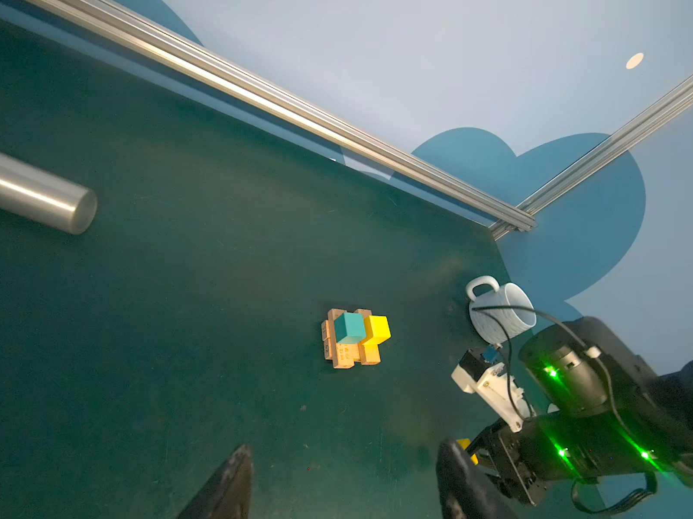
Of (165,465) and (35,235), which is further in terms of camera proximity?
(35,235)

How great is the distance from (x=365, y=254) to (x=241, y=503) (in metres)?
0.466

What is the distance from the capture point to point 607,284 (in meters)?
0.669

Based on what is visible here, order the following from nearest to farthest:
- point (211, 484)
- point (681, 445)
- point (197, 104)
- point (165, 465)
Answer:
point (211, 484), point (681, 445), point (165, 465), point (197, 104)

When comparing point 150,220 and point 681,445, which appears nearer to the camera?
point 681,445

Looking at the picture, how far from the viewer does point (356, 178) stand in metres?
0.638

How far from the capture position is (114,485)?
22.5 centimetres

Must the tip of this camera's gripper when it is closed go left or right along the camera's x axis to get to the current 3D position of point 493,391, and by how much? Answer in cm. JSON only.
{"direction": "right", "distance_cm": 16.9}

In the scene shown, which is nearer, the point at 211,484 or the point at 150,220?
the point at 211,484

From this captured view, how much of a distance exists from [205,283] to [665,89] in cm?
92.3

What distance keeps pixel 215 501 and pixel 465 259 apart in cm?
72.7

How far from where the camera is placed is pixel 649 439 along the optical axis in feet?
0.666

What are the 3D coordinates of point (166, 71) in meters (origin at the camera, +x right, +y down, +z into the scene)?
(-0.276, -0.266, 0.470)

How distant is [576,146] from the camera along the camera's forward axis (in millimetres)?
707

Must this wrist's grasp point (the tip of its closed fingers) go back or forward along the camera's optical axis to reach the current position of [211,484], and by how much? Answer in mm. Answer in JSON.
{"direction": "back", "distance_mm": 20}

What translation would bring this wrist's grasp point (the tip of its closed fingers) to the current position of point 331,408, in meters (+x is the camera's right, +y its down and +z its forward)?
(-0.018, 0.118, 0.264)

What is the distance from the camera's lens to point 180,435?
10.42 inches

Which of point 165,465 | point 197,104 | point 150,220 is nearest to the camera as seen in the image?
point 165,465

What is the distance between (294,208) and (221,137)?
6.21 inches

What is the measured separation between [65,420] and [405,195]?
66.7cm

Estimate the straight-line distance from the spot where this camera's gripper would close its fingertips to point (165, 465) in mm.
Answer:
255

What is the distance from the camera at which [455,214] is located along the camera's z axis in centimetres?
80.8

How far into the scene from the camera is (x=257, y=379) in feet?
1.071

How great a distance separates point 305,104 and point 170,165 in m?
0.228

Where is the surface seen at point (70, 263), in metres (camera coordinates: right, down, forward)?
(-0.278, 0.004, 0.292)

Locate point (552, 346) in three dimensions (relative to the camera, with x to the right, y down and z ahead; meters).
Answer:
(0.179, 0.071, 0.246)

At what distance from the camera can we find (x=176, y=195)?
39.4 cm
